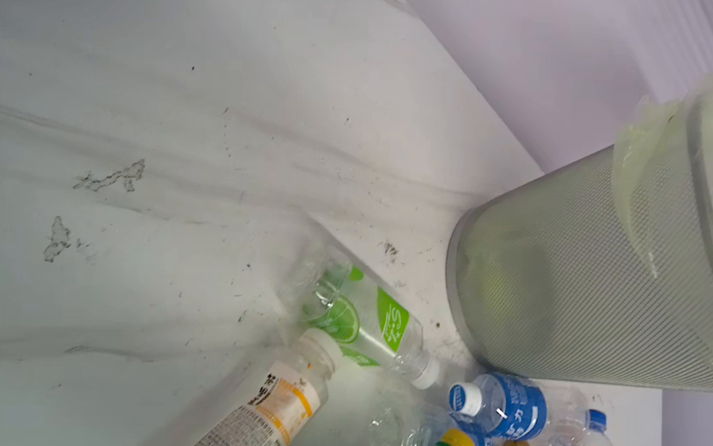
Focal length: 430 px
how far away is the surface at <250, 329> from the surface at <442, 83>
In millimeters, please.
398 millimeters

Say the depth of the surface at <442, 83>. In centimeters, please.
59 centimeters

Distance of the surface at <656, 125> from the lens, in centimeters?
33 centimeters

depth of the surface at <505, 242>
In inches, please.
17 inches

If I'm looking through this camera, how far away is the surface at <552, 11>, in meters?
0.53 meters

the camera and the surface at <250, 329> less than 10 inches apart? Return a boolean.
false

